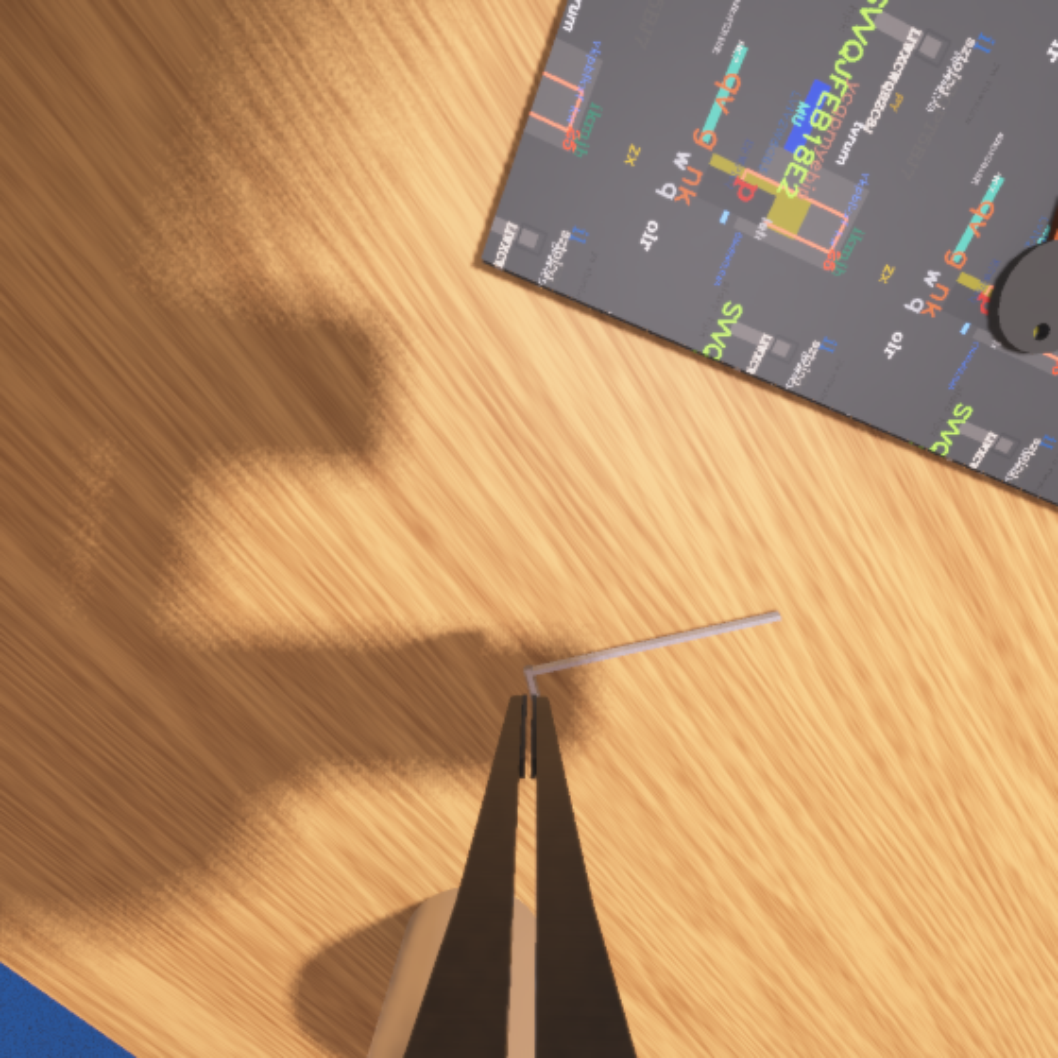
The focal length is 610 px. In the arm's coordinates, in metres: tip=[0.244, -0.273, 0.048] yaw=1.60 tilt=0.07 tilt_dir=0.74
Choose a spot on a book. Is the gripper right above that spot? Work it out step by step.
Book: at (809, 201)
Where the gripper would land: (524, 606)
Error right in the image ≈ 0.063 m
Error up in the image ≈ 0.106 m
Image right, in the arm's axes = (cos(yaw), sin(yaw)) = (cos(1.60), sin(1.60)) = (-0.029, 1.000)
Image up, in the arm's axes = (-sin(yaw), cos(yaw)) = (-1.000, -0.029)
Move = error right × image right + error up × image up = 0.063 × (-0.029, 1.000) + 0.106 × (-1.000, -0.029) = (-0.108, 0.060) m
New position = tip + move = (0.244, -0.273) + (-0.108, 0.060) = (0.136, -0.213) m
Distance to move = √((-0.108)² + 0.060²) = 0.124 m
Lined up (within 0.02 m)? 0.124 ≥ 0.02, so no
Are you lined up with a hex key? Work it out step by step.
Hex key: at (641, 647)
Where the gripper would land: (524, 606)
Error right in the image ≈ 0.036 m
Error up in the image ≈ -0.011 m
Image right, in the arm's axes = (cos(yaw), sin(yaw)) = (cos(1.60), sin(1.60)) = (-0.029, 1.000)
Image up, in the arm's axes = (-sin(yaw), cos(yaw)) = (-1.000, -0.029)
Move = error right × image right + error up × image up = 0.036 × (-0.029, 1.000) + (-0.011) × (-1.000, -0.029) = (0.010, 0.036) m
New position = tip + move = (0.244, -0.273) + (0.010, 0.036) = (0.254, -0.237) m
Distance to move = √(0.010² + 0.036²) = 0.037 m
Lined up (within 0.02 m)? 0.037 ≥ 0.02, so no
